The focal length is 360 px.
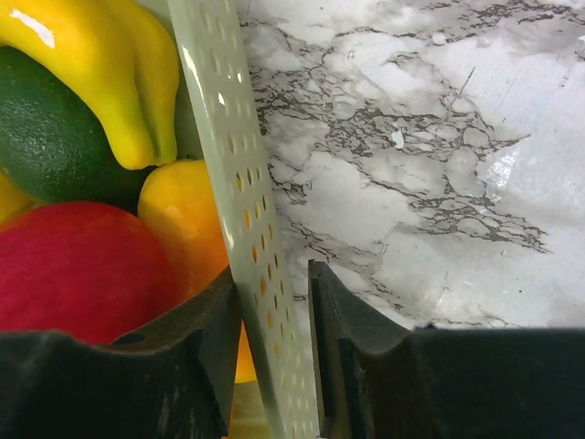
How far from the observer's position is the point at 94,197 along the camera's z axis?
14.7 centimetres

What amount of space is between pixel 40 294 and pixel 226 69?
96mm

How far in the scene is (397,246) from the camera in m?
0.190

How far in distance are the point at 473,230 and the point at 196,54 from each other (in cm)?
15.1

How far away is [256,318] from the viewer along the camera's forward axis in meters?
0.121

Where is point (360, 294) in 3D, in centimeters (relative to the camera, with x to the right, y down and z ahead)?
(3.6, 4.0, 20.1)

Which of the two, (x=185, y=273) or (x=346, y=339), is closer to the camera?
(x=346, y=339)

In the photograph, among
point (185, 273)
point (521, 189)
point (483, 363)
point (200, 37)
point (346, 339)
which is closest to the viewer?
point (483, 363)

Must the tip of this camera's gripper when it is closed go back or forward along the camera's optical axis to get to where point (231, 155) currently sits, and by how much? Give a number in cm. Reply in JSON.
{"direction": "back", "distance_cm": 2.8}

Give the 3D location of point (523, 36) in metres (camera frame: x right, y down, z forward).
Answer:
(0.100, -0.081, 0.155)

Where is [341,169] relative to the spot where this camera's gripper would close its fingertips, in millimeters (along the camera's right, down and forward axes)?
(29, -46, 35)

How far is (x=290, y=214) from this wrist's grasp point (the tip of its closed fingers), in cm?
5.3

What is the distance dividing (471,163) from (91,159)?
16.9 cm

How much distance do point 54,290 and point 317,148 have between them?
12.8 cm

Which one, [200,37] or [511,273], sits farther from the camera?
[511,273]

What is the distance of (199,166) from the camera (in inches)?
6.17

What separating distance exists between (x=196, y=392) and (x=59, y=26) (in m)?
0.124

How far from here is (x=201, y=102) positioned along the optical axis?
4.04 inches

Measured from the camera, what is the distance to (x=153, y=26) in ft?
0.489

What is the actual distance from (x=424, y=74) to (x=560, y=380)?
0.163m

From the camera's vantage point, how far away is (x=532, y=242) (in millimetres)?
176

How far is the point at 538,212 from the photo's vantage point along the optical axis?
0.172 metres

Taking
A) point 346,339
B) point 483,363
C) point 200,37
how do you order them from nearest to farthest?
point 483,363 → point 346,339 → point 200,37

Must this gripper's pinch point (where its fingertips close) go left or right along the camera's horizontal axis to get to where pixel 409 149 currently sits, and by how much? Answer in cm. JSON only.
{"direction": "right", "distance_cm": 6.2}

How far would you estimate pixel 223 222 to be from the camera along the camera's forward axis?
11.2cm

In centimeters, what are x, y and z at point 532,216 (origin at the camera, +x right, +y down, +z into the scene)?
(11.6, -0.3, 17.3)
